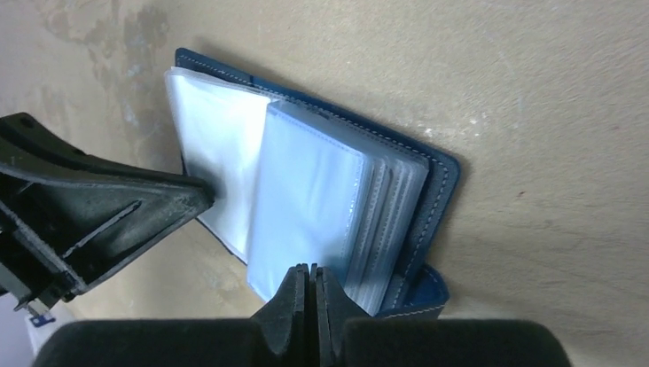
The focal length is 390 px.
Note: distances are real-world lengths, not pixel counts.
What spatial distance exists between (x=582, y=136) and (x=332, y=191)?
3.07 inches

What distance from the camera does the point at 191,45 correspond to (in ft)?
0.705

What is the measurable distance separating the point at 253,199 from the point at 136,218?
0.073 metres

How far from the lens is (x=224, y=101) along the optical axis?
0.596ft

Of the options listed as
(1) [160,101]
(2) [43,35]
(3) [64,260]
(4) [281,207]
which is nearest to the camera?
(4) [281,207]

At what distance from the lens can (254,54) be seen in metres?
0.184

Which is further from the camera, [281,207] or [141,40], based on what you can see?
[141,40]

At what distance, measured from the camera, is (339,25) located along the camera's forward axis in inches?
5.90

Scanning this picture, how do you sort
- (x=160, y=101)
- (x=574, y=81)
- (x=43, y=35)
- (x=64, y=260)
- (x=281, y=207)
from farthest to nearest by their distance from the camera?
(x=43, y=35)
(x=160, y=101)
(x=64, y=260)
(x=281, y=207)
(x=574, y=81)

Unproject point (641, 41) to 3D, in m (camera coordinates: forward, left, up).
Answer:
(0.095, -0.078, 0.035)

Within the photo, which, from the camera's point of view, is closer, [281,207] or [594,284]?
[594,284]

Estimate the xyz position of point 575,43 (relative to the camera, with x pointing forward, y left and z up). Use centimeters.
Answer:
(10.4, -6.7, 3.8)

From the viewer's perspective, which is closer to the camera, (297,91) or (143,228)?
(297,91)

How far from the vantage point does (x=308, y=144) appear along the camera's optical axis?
0.143 metres

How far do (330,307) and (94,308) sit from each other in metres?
0.460

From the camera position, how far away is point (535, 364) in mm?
32

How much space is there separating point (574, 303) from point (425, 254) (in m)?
0.047

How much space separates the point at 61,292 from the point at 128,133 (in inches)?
5.16

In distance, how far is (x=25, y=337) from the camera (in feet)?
2.417

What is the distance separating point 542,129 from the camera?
113 mm

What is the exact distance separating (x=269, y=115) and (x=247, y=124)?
0.087ft

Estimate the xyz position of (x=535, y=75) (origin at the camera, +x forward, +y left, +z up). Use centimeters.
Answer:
(11.1, -6.1, 3.1)

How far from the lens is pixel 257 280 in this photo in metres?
0.189
